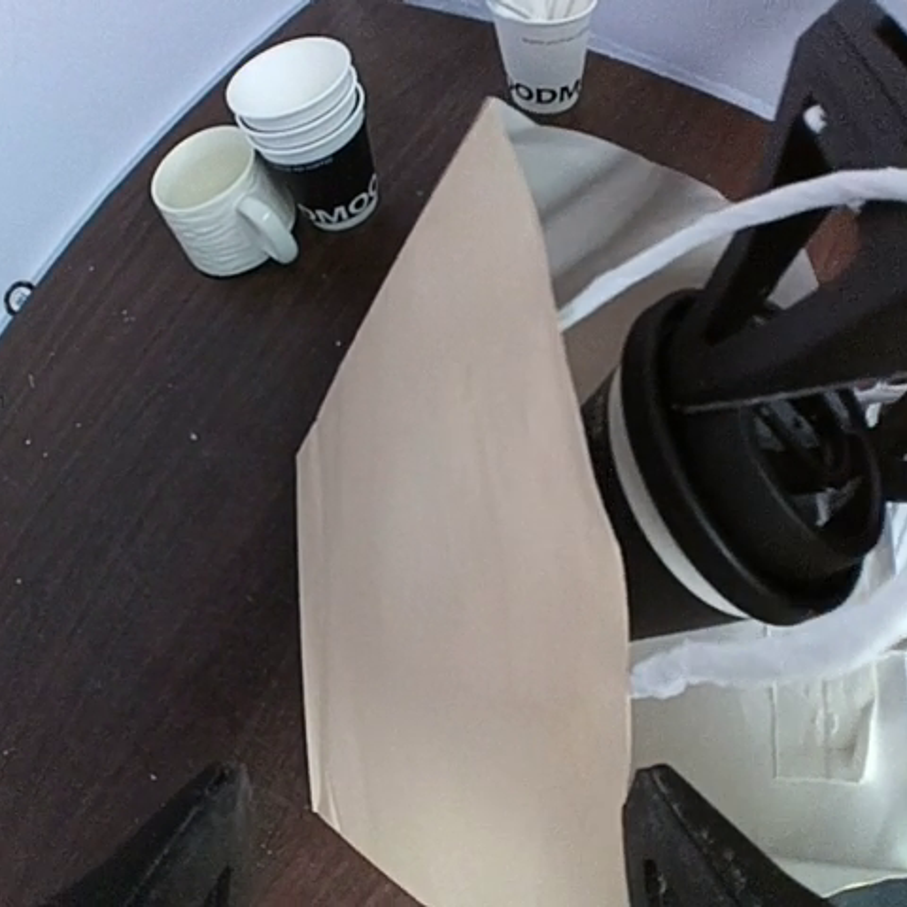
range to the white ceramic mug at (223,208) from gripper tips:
44.1 centimetres.
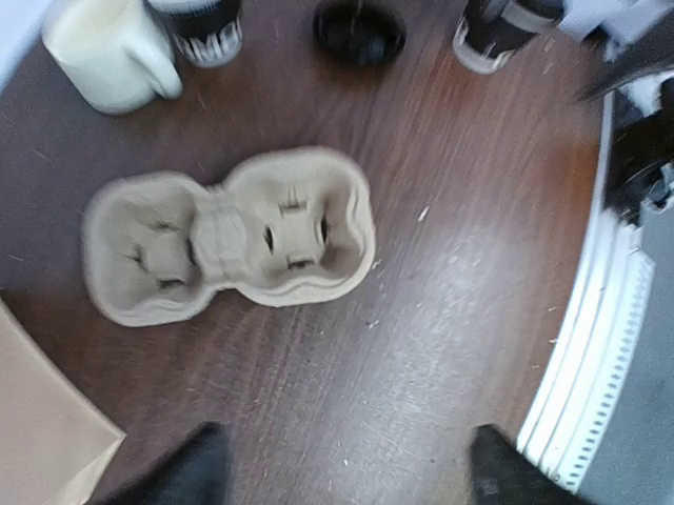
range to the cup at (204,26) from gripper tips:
30.5 centimetres.
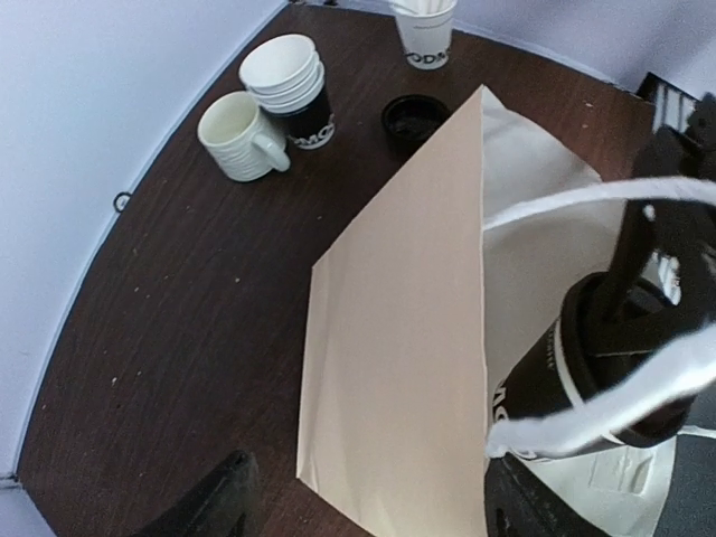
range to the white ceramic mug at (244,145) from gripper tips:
42.8 centimetres.
